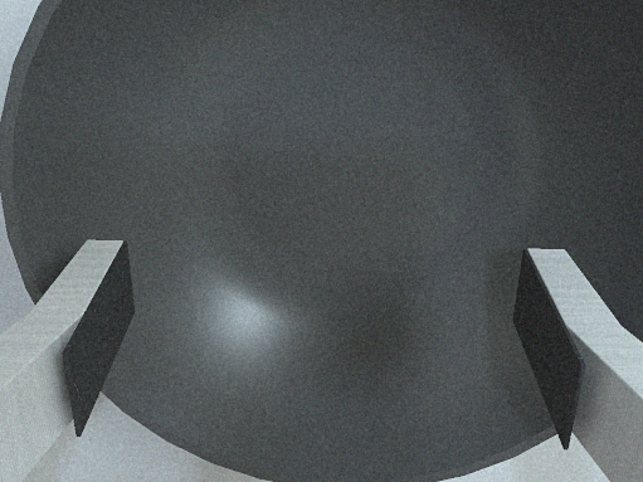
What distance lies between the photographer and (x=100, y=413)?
0.792ft

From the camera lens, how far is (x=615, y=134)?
17.2 centimetres

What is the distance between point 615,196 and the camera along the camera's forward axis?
177 millimetres

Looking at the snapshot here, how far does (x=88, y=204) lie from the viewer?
181mm

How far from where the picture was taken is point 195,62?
18.2cm

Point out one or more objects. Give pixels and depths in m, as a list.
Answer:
- bowl (355,173): 0.198 m

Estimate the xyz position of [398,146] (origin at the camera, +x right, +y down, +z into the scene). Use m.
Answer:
(0.020, -0.025, 0.195)

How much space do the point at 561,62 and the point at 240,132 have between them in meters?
0.081

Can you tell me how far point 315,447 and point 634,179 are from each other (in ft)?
0.345

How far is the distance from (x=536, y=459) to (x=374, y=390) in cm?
7.4

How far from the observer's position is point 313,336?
0.212 m

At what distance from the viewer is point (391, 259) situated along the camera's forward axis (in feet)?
0.688

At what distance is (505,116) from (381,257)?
5.1 centimetres

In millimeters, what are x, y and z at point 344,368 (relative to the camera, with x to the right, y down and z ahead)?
(6, 36, 210)

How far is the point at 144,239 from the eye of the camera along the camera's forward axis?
0.194 metres
